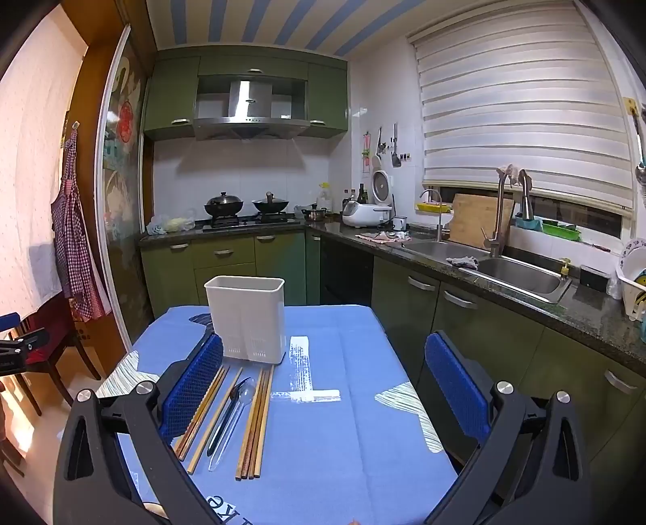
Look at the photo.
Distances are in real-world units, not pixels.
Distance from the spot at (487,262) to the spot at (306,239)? 4.3 feet
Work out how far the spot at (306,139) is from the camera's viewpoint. 7.3 feet
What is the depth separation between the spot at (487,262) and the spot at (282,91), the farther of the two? 3.5 feet
